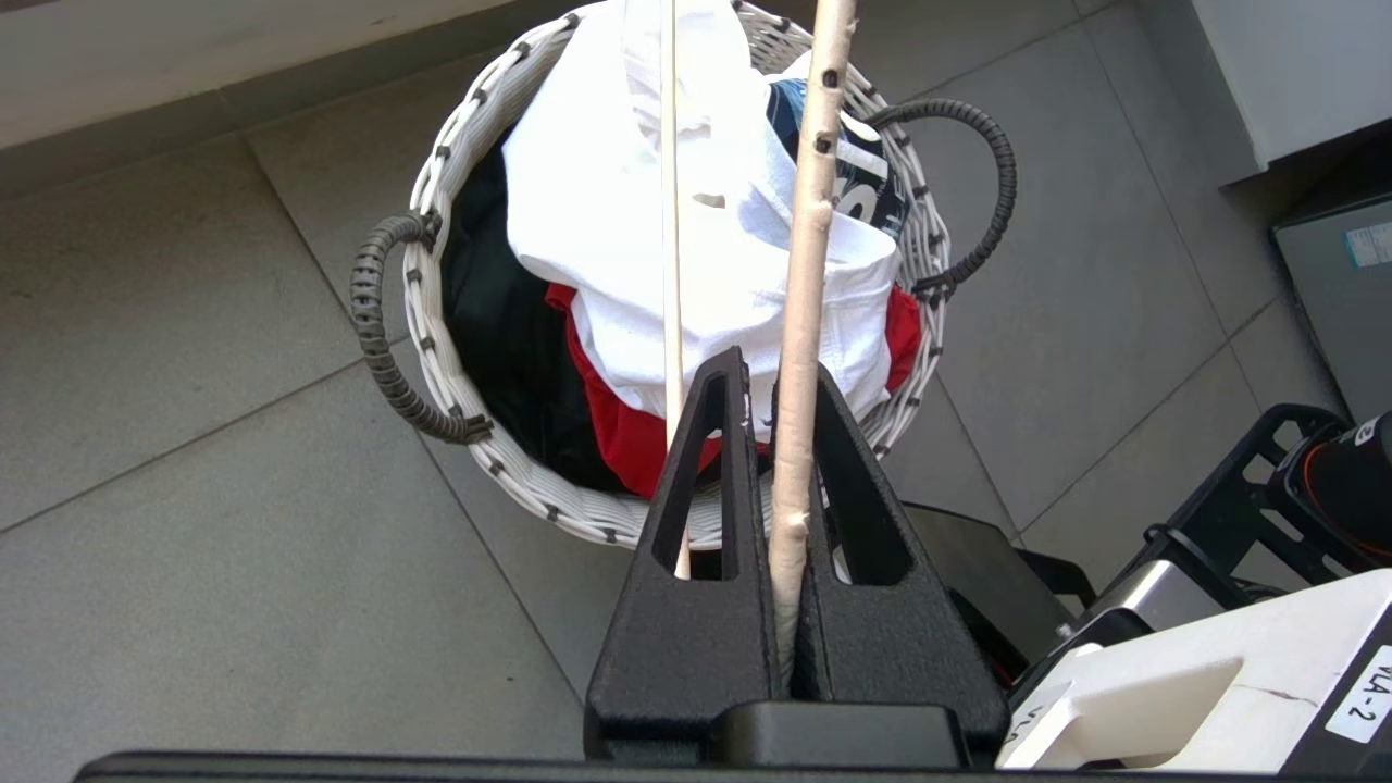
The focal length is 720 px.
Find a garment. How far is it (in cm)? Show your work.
Pixel: (505, 324)
Edge pixels: (458, 195), (564, 477)
Size in the image = √((564 − 458)² + (477 − 195)²) = 301 px
Actual size ≈ 19.0 cm
Distance from the camera = focal length × actual size / size in the image = 720 × 19.0 / 301 = 45.4 cm
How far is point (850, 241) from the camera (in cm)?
38.8
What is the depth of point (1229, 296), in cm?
121.7
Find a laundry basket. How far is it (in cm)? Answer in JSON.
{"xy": [596, 514], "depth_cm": 43.9}
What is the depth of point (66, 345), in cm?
58.5
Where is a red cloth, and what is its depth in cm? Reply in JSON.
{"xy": [631, 431], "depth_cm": 44.6}
